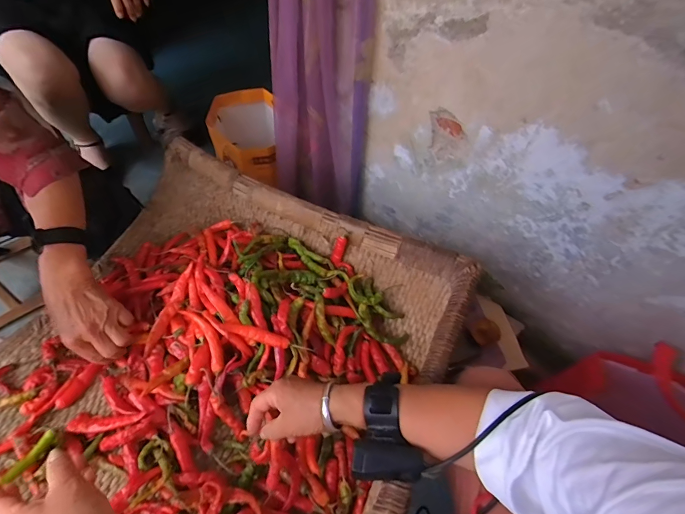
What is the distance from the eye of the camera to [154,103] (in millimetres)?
965

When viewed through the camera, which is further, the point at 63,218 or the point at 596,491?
the point at 63,218

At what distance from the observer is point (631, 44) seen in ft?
1.356

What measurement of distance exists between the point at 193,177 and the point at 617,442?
723 millimetres

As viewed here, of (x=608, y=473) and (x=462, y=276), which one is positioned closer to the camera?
(x=608, y=473)

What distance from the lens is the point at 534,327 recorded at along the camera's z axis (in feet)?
2.657

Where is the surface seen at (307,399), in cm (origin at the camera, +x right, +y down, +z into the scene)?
(-3.7, 15.4, 38.7)

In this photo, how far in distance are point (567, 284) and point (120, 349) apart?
77.2 cm

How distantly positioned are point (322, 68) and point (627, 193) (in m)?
0.512

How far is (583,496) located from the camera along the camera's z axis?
0.273 m

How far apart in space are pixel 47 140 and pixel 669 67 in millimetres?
807

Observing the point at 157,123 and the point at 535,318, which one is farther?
the point at 535,318

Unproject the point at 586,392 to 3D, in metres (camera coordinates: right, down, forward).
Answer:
(0.439, 0.243, 0.641)

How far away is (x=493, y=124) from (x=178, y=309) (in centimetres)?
56.5

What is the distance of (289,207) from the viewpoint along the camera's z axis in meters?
0.622

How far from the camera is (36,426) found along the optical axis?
46.4cm

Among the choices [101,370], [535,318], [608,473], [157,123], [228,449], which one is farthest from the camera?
[535,318]

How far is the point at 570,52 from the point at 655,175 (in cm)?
21.6

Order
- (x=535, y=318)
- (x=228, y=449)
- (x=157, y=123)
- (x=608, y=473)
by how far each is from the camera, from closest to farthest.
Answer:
1. (x=608, y=473)
2. (x=228, y=449)
3. (x=157, y=123)
4. (x=535, y=318)

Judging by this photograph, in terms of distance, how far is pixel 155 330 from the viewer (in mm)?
507

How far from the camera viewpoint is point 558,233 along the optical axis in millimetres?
636

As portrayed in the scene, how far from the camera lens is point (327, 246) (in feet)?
2.028

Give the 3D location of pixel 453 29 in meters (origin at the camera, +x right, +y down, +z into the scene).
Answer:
(0.160, -0.328, 0.514)
